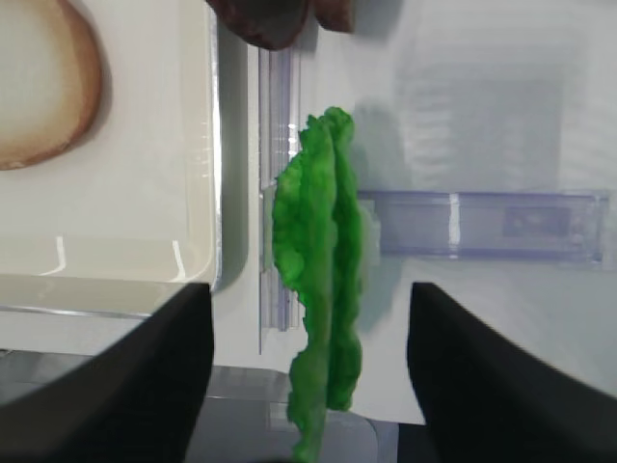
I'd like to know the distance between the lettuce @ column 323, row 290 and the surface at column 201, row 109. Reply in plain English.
approx 149 millimetres
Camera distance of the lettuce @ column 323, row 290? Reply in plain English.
That's 126 millimetres.
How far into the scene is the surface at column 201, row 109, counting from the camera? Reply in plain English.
Roughly 241 millimetres.
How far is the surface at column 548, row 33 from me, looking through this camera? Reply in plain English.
Roughly 217 millimetres.
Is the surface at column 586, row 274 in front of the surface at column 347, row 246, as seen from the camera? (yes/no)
no
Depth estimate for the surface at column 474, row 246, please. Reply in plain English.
Approximately 239 millimetres.
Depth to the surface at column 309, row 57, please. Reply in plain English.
Roughly 231 millimetres.
